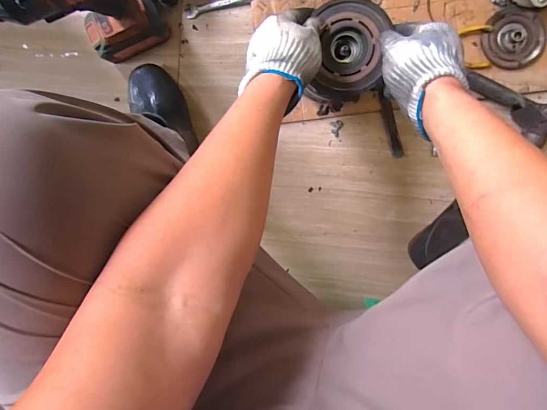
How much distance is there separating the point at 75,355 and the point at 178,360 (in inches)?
2.20

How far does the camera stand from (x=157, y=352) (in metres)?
0.211

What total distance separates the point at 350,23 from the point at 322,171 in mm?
304

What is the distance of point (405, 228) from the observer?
2.348 ft

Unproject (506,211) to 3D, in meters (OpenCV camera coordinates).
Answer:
(0.160, 0.003, 0.269)

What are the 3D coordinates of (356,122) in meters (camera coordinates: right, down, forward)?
(0.148, -0.154, 0.669)

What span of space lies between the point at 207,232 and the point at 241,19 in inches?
20.49

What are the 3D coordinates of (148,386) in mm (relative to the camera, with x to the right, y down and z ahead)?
(-67, 95, 198)

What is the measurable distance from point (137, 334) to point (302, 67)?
0.900 ft

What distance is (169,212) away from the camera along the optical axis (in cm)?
25.0

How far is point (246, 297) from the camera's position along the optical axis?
1.127 feet

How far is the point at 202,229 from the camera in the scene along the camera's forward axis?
0.254 metres

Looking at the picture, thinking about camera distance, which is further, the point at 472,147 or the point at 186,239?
the point at 472,147

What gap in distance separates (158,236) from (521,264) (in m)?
0.239

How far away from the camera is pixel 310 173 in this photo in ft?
2.270

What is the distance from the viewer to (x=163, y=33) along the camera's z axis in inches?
23.71

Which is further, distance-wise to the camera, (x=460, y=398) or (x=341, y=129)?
(x=341, y=129)

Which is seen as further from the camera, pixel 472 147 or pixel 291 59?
pixel 291 59

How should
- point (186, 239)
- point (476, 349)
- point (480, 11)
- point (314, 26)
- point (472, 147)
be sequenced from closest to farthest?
point (186, 239), point (472, 147), point (476, 349), point (314, 26), point (480, 11)

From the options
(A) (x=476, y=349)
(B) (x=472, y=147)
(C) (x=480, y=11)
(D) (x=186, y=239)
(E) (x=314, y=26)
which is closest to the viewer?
(D) (x=186, y=239)

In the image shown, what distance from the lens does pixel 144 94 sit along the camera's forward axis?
0.622 meters

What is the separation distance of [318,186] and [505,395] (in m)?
0.437

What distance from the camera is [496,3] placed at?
2.041ft
